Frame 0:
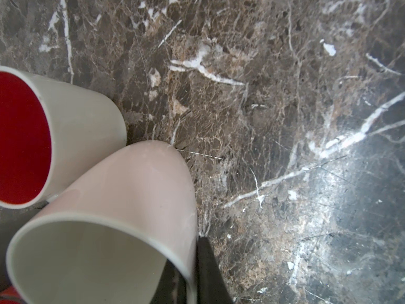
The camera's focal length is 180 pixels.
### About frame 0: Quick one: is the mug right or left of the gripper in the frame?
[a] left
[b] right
a

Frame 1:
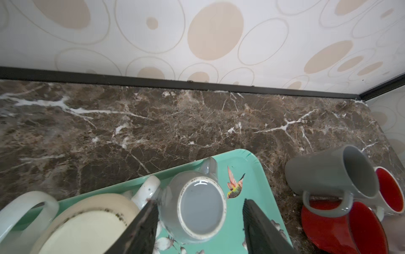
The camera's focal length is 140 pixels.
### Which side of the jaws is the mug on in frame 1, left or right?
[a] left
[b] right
b

